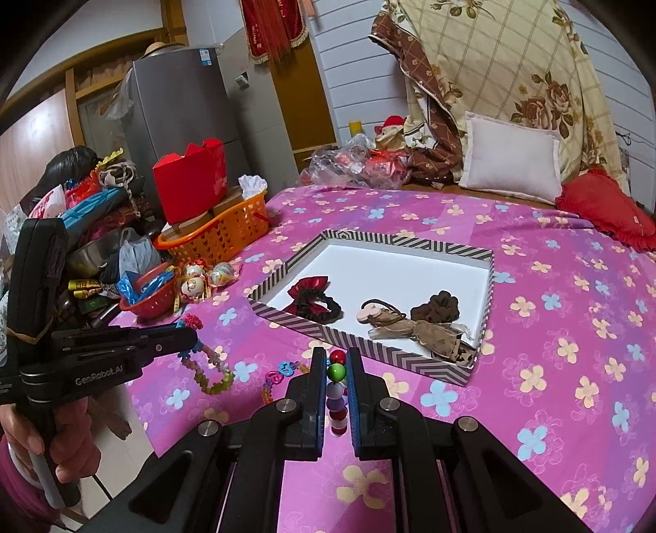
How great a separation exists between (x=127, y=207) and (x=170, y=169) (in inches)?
31.36

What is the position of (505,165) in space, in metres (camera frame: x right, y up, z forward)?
(0.619, 0.444, 0.655)

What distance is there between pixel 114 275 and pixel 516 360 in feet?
4.62

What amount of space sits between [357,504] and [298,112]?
1.61 m

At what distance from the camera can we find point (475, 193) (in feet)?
2.42

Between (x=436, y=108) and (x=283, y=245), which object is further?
(x=436, y=108)

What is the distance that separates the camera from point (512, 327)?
0.26 m

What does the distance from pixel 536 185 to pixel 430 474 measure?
0.96 m

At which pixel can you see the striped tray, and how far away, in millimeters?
(357, 340), 273 millimeters

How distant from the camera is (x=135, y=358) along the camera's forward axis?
0.11m

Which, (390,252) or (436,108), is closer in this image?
(390,252)

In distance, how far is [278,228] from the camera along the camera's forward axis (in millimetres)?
679

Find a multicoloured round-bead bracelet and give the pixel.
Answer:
(336, 394)

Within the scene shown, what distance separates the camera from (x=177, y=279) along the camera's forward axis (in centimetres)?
46.6

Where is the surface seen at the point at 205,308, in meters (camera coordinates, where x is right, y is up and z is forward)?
(-0.245, -0.034, 0.453)

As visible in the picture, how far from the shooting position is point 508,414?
0.602 ft

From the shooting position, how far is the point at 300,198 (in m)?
0.82

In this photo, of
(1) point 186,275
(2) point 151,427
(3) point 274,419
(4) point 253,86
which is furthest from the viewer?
(4) point 253,86

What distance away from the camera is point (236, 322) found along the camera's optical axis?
1.302ft
